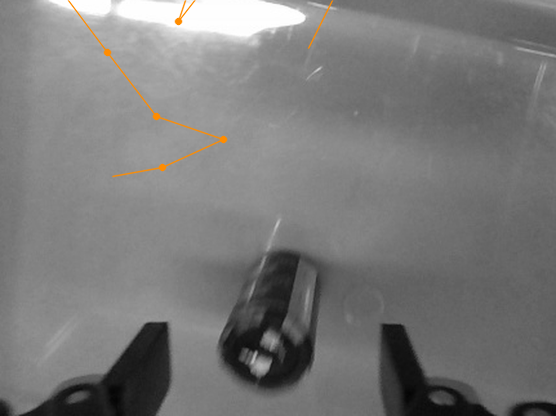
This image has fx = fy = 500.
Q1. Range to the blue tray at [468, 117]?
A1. About 17.7 cm.

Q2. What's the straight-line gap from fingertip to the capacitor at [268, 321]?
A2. About 2.3 cm.

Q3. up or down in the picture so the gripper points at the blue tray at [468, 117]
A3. Up.

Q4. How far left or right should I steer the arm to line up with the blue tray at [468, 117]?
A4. Right: 6.8 cm.

